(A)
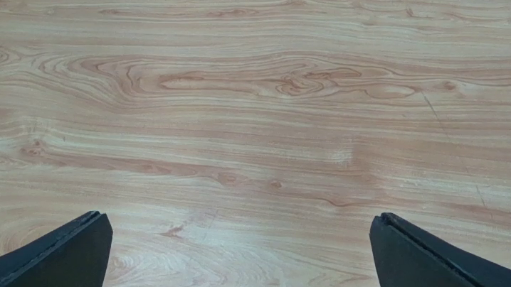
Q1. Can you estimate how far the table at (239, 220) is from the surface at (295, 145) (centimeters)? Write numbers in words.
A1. Nine centimetres.

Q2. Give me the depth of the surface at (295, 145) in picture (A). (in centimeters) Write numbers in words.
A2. Forty-four centimetres.

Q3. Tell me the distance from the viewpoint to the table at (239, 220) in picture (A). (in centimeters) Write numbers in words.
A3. Forty-four centimetres.

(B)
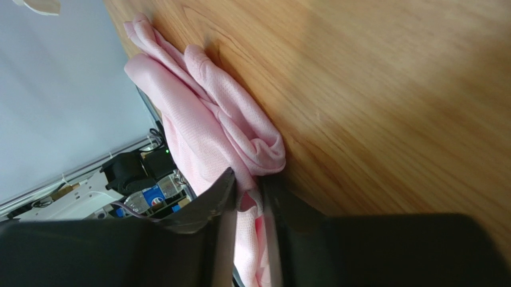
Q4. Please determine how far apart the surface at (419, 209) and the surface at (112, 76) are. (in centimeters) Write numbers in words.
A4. Eighty-two centimetres.

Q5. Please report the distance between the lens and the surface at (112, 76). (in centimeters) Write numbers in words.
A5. Seventy-two centimetres.

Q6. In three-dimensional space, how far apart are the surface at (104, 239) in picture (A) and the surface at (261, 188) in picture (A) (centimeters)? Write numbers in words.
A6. Thirty centimetres.

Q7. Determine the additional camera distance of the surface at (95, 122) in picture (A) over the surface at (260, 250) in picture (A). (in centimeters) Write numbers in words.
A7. Seven centimetres.

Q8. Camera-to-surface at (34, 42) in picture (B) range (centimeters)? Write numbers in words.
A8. Fifty-seven centimetres.

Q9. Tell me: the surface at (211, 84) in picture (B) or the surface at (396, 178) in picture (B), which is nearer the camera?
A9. The surface at (396, 178) in picture (B).

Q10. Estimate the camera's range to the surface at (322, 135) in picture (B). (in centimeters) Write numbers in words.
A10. Nine centimetres.

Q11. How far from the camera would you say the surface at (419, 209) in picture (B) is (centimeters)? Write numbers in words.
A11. Seven centimetres.

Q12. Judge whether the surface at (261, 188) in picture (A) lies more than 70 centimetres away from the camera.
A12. No.

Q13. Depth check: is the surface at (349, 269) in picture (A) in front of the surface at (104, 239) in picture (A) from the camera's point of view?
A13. No.

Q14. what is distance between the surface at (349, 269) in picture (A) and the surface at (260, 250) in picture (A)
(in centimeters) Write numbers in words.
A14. Eight centimetres.

